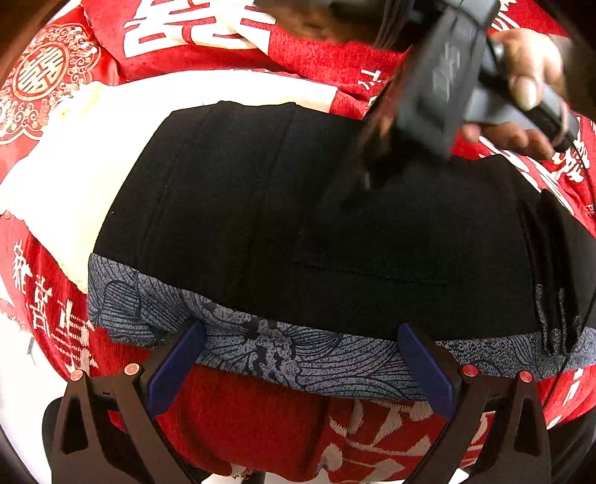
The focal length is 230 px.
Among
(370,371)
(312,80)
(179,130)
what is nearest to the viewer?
(370,371)

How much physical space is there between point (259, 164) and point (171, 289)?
0.082m

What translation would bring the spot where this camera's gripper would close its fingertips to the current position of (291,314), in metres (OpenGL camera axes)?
(-0.004, 0.008, 0.030)

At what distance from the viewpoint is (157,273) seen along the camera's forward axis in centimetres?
9.5

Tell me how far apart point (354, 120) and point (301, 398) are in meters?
0.193

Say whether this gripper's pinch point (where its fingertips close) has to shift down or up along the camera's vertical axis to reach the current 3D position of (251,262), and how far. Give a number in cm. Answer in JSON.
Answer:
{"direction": "up", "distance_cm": 3.1}

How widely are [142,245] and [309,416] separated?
13.1 centimetres

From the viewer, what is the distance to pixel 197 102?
0.208 meters

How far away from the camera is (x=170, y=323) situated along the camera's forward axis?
0.102 m

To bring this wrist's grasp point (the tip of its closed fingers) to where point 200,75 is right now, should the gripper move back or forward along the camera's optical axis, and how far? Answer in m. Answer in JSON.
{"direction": "forward", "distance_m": 0.113}

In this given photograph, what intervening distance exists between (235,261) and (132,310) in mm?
67

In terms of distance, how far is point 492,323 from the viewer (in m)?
0.100

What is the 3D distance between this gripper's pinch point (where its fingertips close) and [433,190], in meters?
0.120

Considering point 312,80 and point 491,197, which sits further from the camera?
point 312,80

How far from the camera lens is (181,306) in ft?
0.323

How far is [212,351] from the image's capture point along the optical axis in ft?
0.346

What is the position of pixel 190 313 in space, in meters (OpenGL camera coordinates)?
(-0.054, -0.028, -0.100)

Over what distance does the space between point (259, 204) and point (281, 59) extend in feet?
1.110

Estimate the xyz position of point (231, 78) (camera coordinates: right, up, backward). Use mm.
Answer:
(-99, 251, -244)

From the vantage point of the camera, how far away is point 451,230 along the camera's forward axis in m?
0.124

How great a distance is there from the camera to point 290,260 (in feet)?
0.357

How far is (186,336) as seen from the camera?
8.7 centimetres

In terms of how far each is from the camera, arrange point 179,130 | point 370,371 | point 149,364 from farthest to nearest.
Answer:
point 179,130 → point 370,371 → point 149,364

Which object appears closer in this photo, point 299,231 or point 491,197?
point 299,231

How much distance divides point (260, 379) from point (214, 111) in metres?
0.181

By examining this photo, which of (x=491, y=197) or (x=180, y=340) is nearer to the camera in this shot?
(x=180, y=340)

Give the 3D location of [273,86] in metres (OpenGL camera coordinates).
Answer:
(-0.036, 0.223, -0.243)
